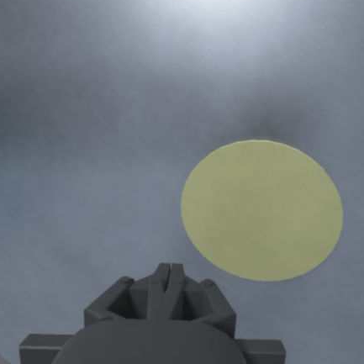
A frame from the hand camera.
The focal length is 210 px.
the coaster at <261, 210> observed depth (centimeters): 12.7
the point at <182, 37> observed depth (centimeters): 11.8
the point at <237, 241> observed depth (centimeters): 14.1
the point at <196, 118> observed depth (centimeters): 12.9
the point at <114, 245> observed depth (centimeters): 19.8
